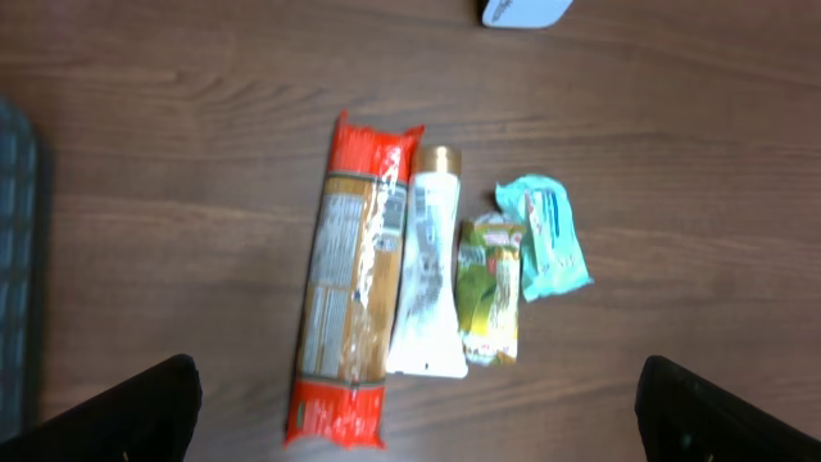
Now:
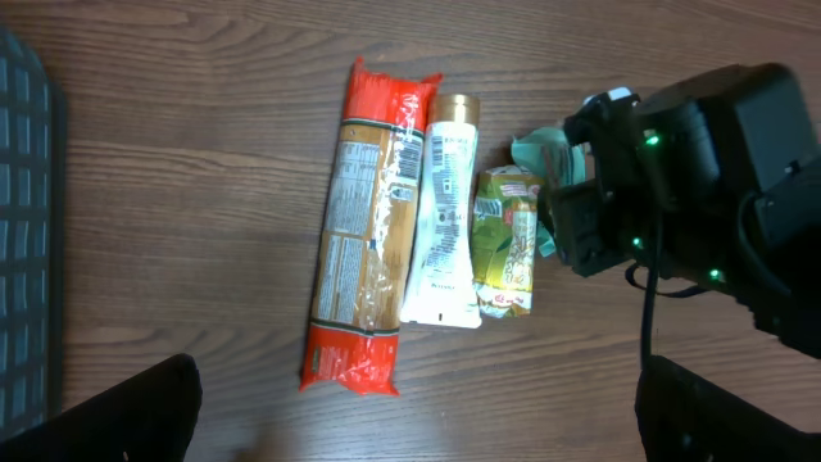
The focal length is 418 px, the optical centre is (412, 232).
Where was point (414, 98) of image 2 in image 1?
[397, 150]
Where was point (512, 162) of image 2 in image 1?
[496, 208]
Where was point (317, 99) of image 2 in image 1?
[303, 152]
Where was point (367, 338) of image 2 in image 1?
[352, 390]
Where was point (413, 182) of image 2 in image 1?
[397, 233]
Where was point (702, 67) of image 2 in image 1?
[674, 115]
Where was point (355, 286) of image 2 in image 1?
[340, 338]
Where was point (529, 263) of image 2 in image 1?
[513, 311]
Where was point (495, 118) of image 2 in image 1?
[478, 167]
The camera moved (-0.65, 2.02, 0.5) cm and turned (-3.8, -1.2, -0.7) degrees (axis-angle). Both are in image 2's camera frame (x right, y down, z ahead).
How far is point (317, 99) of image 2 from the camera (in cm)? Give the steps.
Same point in image 1: (303, 152)
Lens distortion: small
Without the rotation = (303, 152) rotated by (3.8, 1.2, 0.7) degrees = (312, 122)
Shift in y = 122 - 99 = 23 px
Pixels from centre = 122 - 232 = -110 px
Depth = (focal length × move down - pixels from centre × move ahead) / shift = (418 × 2.02 - (-110) × 0.5) / 23 = (844.36 - (-55)) / 23 = 899.36 / 23 = 39.1 cm
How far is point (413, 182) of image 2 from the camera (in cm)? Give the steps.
Same point in image 1: (397, 233)
Lens distortion: small
Without the rotation = (397, 233) rotated by (3.8, 1.2, 0.7) degrees = (406, 205)
Shift in y = 205 - 182 = 23 px
Pixels from centre = 205 - 232 = -27 px
Depth = (focal length × move down - pixels from centre × move ahead) / shift = (418 × 2.02 - (-27) × 0.5) / 23 = (844.36 - (-13.5)) / 23 = 857.86 / 23 = 37.3 cm
